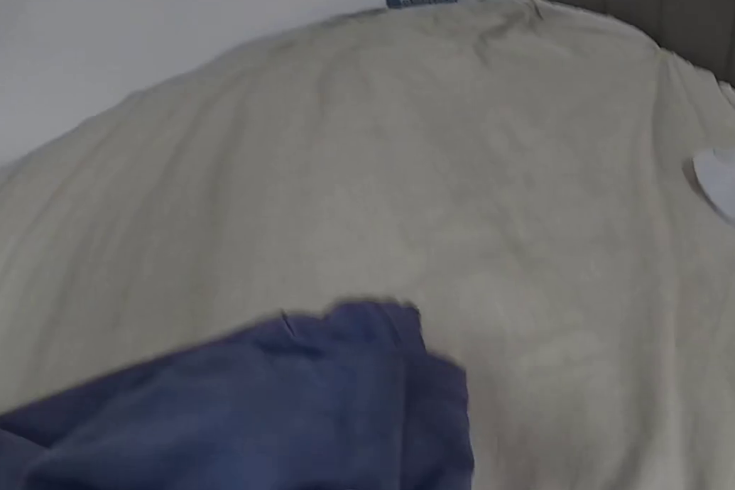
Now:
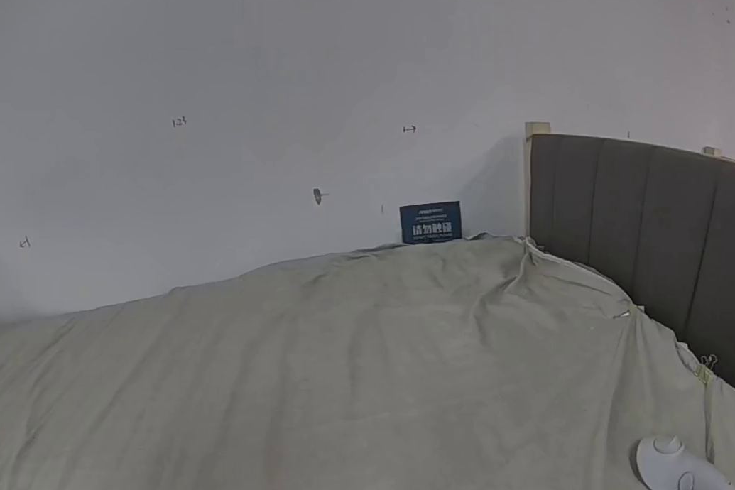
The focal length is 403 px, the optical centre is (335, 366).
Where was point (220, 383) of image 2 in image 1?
[170, 140]
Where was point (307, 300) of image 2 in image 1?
[275, 59]
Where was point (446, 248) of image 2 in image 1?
[438, 9]
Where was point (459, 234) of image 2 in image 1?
out of view
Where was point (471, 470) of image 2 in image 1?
[477, 164]
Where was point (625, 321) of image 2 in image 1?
[655, 59]
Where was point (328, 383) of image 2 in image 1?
[293, 110]
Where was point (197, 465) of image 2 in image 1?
[135, 215]
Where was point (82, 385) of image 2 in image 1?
[31, 195]
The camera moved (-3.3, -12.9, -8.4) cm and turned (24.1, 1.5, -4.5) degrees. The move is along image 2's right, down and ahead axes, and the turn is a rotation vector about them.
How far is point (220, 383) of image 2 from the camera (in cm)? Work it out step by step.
In image 1: (170, 140)
Lens distortion: too large to triangulate
Depth ~ 60.1 cm
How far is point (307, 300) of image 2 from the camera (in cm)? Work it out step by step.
In image 1: (275, 59)
Lens distortion: too large to triangulate
Depth ~ 82.7 cm
